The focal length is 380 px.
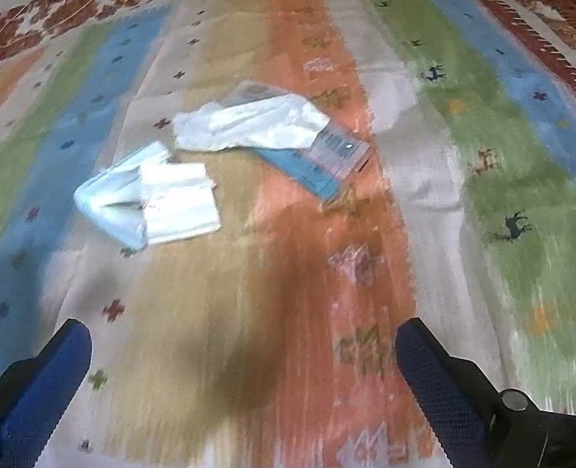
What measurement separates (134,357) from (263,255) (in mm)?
126

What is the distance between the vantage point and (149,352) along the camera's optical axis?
0.252 m

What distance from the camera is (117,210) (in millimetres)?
329

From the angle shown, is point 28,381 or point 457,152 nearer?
point 28,381

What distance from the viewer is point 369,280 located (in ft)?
0.893

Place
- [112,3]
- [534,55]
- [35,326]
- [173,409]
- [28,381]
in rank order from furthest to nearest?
[112,3], [534,55], [35,326], [173,409], [28,381]

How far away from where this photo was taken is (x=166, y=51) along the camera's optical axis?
1.765 ft

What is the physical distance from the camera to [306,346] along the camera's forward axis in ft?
0.798

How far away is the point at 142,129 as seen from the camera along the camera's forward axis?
0.414 meters

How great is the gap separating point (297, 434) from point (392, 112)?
0.323 meters

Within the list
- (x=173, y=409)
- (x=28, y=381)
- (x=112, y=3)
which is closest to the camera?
(x=28, y=381)

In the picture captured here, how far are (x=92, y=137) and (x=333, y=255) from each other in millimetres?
343

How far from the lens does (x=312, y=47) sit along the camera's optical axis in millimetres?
469

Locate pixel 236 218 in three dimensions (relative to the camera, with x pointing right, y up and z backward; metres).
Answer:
(-0.044, 0.013, -0.322)

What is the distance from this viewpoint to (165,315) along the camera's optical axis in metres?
0.271

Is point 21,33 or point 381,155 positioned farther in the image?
point 21,33

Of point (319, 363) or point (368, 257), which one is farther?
point (368, 257)

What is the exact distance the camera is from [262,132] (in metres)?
0.337

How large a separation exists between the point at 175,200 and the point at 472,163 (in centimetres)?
27.9

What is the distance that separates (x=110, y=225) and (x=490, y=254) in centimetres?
32.3

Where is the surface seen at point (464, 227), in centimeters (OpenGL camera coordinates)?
(14.6, 0.4, -28.9)

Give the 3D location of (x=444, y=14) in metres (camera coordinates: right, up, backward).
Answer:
(0.273, 0.358, -0.519)

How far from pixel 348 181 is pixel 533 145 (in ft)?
0.686
